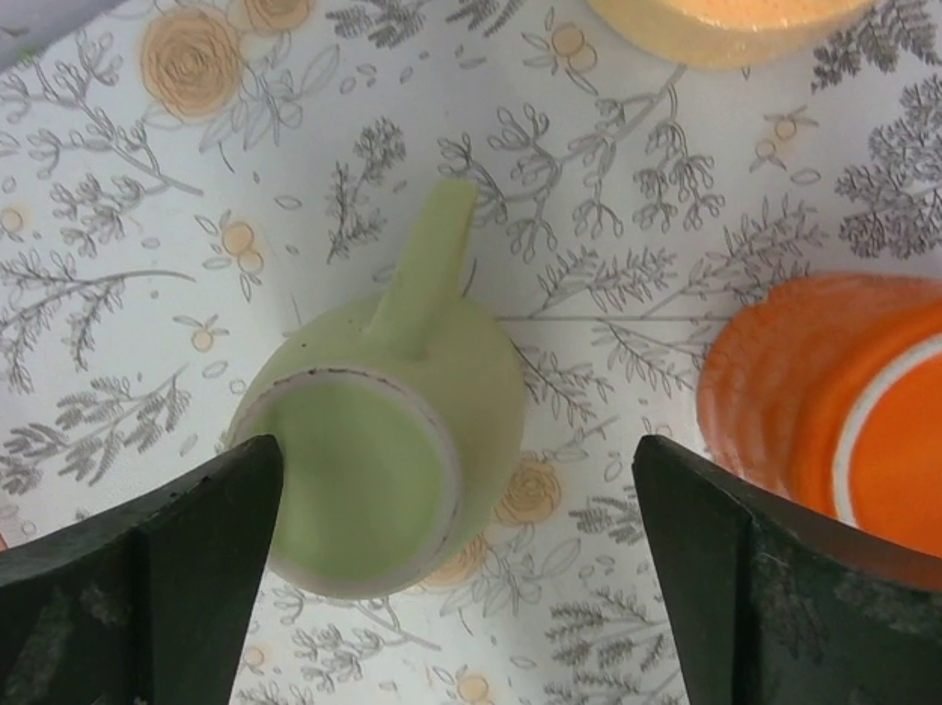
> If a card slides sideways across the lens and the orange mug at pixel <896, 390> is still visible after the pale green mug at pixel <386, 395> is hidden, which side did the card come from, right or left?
left
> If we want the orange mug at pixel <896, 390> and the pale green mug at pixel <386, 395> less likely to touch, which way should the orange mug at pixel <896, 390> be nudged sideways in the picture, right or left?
right
